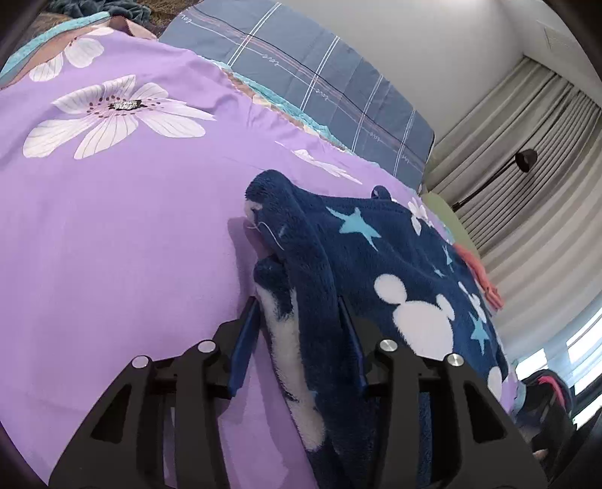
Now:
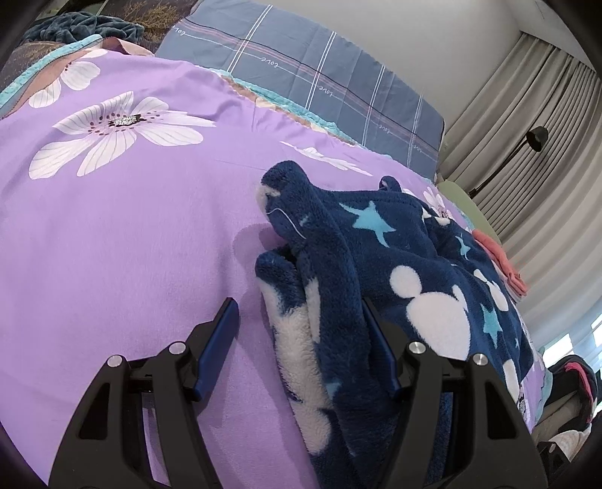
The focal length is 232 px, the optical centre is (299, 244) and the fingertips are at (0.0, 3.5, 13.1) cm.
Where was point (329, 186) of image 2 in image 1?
[321, 190]
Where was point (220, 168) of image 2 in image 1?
[221, 164]
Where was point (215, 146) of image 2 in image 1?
[217, 141]
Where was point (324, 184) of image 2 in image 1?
[317, 189]
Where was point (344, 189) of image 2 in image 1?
[334, 194]
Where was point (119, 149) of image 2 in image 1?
[120, 135]
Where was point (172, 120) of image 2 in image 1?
[172, 109]
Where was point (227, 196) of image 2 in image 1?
[229, 193]
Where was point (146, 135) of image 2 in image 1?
[148, 123]
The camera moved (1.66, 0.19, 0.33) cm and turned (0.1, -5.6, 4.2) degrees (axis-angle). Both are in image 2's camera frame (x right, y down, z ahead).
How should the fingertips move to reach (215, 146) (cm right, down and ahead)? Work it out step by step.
Match in image 1: (217, 141)
Lens distortion: significant, but it mostly cancels in the depth
Corrected for the turn = (217, 141) rotated by (-0.1, 5.6, -4.2) degrees = (235, 150)
Parallax in x = 235 - 215 = 20 px
Pixels from centre = 235 - 299 = -64 px
Depth = (focal length * move right - pixels from centre * move ahead) / parallax = (232 * 1.66 - (-64) * 0.33) / 20 = (385.12 - (-21.12)) / 20 = 406.24 / 20 = 20.3 cm
Right of the camera ≈ -8.2 cm
Down from the camera ≈ -9.6 cm
Offset = (right, down, depth) - fingertips = (-8.2, -9.6, 20.3) - (0.0, 3.5, 13.1) = (-8.2, -13.1, 7.2) cm
Between the fingers? no
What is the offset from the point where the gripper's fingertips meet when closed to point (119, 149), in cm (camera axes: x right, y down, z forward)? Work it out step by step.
Match in image 1: (120, 135)
Lens distortion: significant, but it mostly cancels in the depth
Corrected for the turn = (120, 135) rotated by (-0.1, 5.6, -4.2) degrees = (147, 154)
Parallax in x = 147 - 119 = 28 px
Pixels from centre = 147 - 299 = -152 px
Depth = (focal length * move right - pixels from centre * move ahead) / parallax = (232 * 1.66 - (-152) * 0.33) / 28 = (385.12 - (-50.16)) / 28 = 435.28 / 28 = 15.5 cm
Right of the camera ≈ -16.9 cm
Down from the camera ≈ -8.9 cm
Offset = (right, down, depth) - fingertips = (-16.9, -8.9, 15.5) - (0.0, 3.5, 13.1) = (-16.9, -12.4, 2.4) cm
Between the fingers? no
